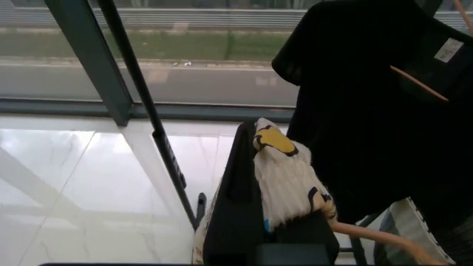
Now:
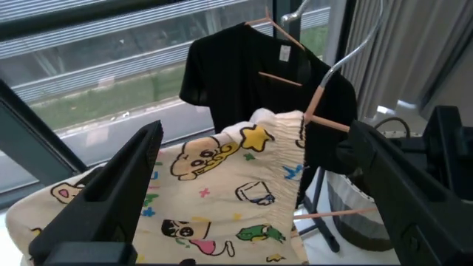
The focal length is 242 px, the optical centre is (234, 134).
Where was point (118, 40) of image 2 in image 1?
out of view
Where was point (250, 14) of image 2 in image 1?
out of view
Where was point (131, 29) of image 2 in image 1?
out of view
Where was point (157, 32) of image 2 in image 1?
out of view
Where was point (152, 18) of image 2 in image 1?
out of view
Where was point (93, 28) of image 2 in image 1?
out of view
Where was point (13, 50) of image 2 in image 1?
out of view
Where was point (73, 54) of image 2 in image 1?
out of view
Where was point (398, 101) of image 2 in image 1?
out of view
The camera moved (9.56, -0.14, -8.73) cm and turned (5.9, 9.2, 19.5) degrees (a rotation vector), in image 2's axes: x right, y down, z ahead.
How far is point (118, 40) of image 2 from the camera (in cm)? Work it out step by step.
In image 1: out of view, so can't triangulate
Depth by eye ≈ 125.0 cm
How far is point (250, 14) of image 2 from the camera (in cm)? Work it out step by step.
In image 1: out of view, so can't triangulate
Depth by eye ≈ 133.7 cm
